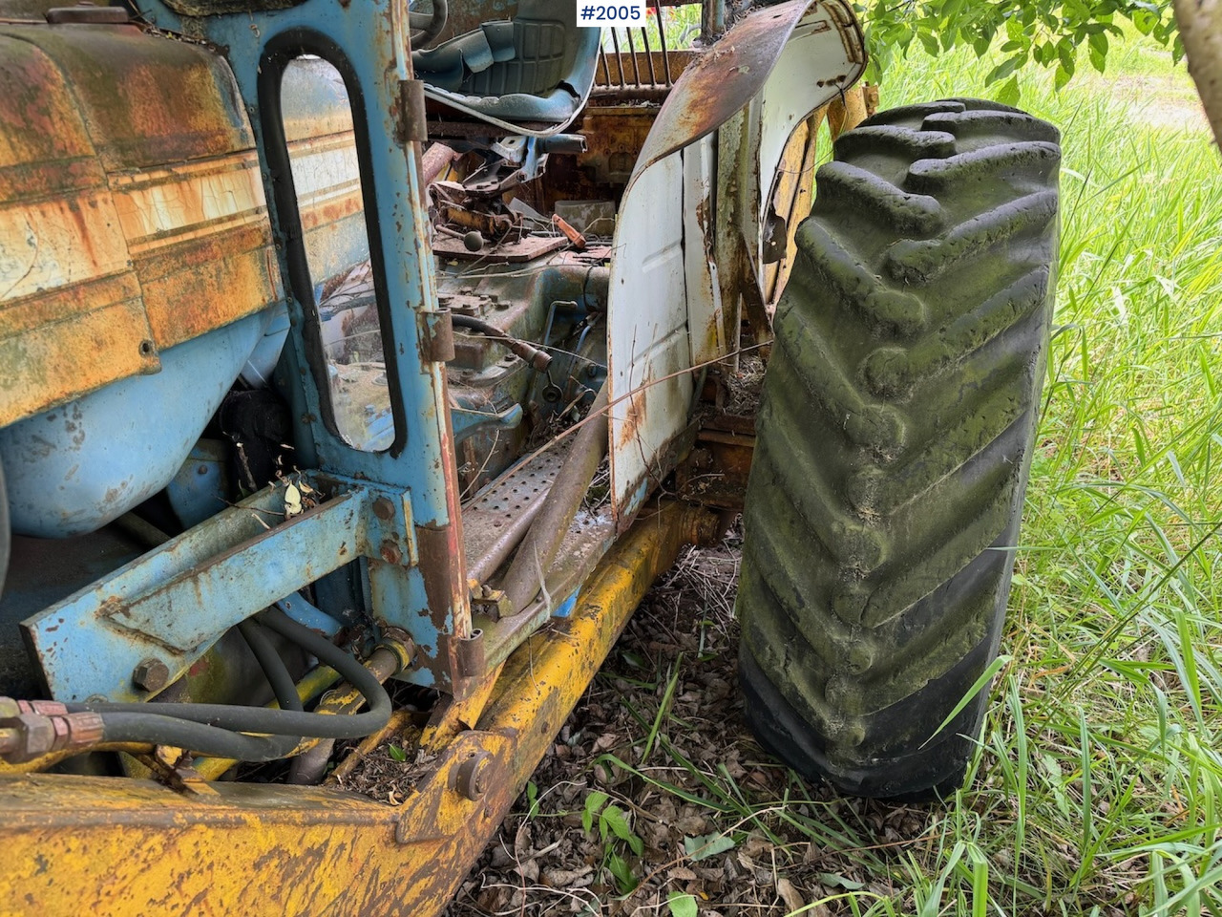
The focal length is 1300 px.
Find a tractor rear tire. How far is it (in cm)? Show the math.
Location: (898, 446)
Opposite edges: (845, 789), (952, 99)
Apparent size = sqrt((952 - 845)^2 + (789 - 99)^2) = 698 px
Actual size: about 135.0 cm
Depth = focal length * actual size / apparent size = 1300 * 135.0 / 698 = 251.4 cm
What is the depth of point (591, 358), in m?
3.28
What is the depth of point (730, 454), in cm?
326.7
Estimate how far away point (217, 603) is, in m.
2.08
